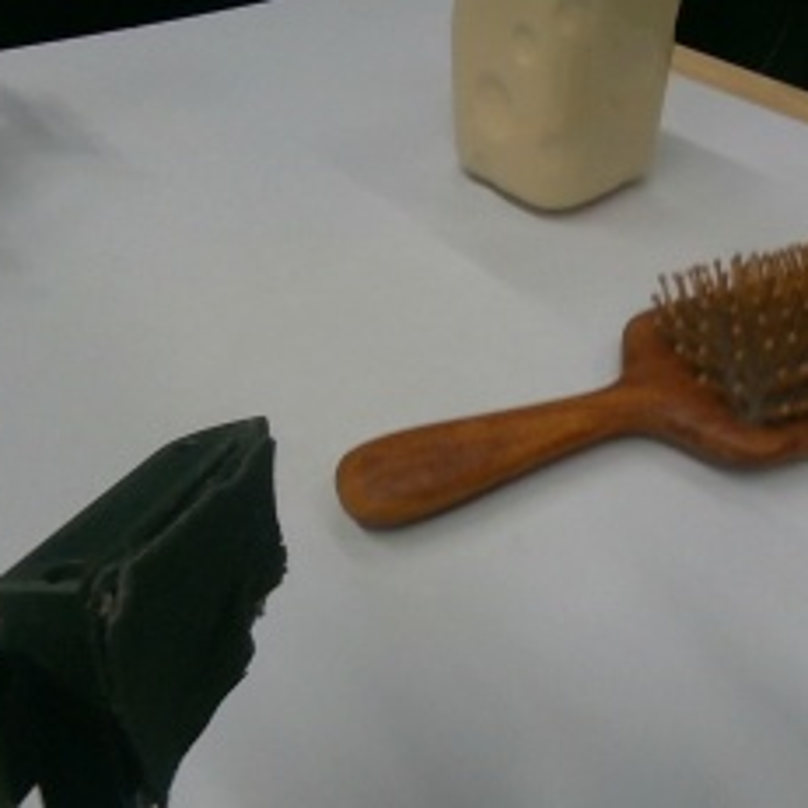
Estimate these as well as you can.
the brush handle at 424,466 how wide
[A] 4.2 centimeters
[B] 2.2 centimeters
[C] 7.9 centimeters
[B]
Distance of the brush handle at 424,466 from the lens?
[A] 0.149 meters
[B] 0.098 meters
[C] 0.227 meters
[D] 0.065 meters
[C]
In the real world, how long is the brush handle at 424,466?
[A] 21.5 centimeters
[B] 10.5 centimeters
[B]
